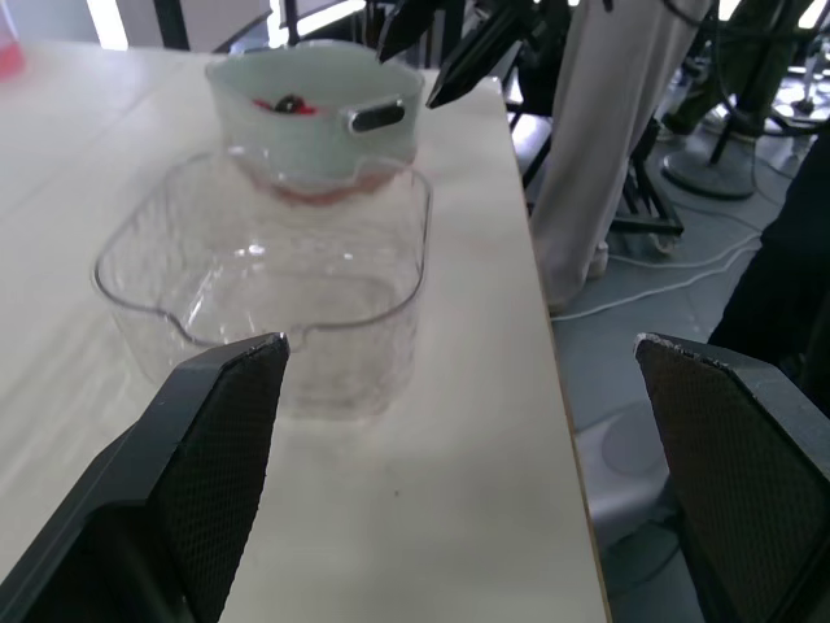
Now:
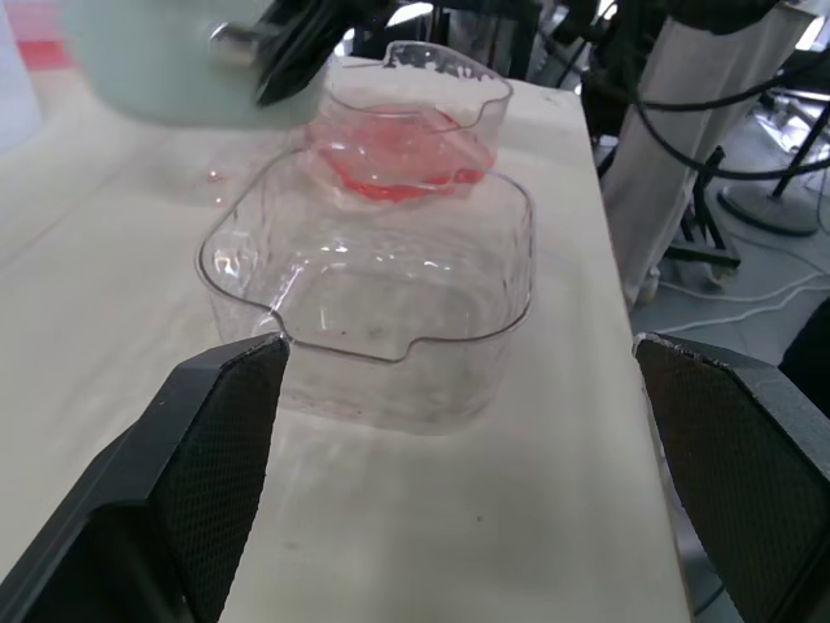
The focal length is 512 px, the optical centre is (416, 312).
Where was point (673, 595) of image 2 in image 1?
[578, 543]
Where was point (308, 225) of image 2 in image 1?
[224, 229]
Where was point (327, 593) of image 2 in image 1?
[243, 581]
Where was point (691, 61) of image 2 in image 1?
[613, 39]
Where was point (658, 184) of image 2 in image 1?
[595, 161]
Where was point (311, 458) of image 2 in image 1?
hidden
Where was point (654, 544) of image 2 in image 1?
[561, 499]
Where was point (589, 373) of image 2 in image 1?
[503, 346]
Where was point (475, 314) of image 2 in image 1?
[393, 299]
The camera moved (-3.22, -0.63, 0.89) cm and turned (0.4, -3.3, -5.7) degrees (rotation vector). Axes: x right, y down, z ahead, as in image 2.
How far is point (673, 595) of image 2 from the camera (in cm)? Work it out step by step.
In image 1: (578, 543)
Lens distortion: small
Corrected for the turn = (578, 543) rotated by (-0.4, 3.3, 5.7) degrees = (587, 569)
Shift in x = 587 - 673 = -86 px
Pixels from centre = 587 - 416 = 171 px
Depth = (focal length * move right - pixels from centre * move ahead) / shift = (512 * (-3.22) - 171 * 0.89) / (-86) = (-1648.64 - 152.19) / (-86) = -1800.83 / (-86) = 20.9 cm
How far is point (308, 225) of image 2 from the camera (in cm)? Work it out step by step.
In image 1: (224, 229)
Lens distortion: small
Corrected for the turn = (224, 229) rotated by (-0.4, 3.3, 5.7) degrees = (266, 217)
Shift in x = 266 - 308 = -42 px
Pixels from centre = 266 - 416 = -150 px
Depth = (focal length * move right - pixels from centre * move ahead) / shift = (512 * (-3.22) - (-150) * 0.89) / (-42) = (-1648.64 - (-133.5)) / (-42) = -1515.14 / (-42) = 36.1 cm
